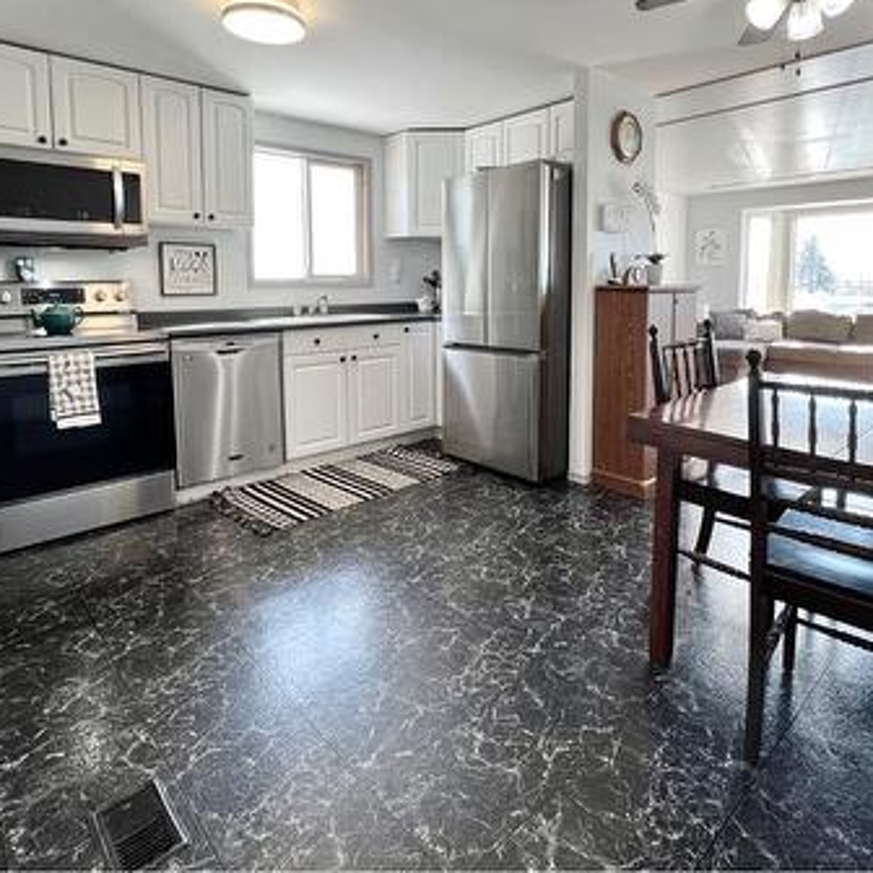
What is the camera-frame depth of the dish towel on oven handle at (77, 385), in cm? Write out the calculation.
Edge pixels: (69, 351), (77, 428)
Real span parallel to the image plane: about 35.4 cm
Span in pixels = sqrt((77 - 69)^2 + (428 - 351)^2) = 77 px
Focal length: about 660 px
Depth = focal length * real span / span in pixels = 660 * 35.4 / 77 = 303.4 cm
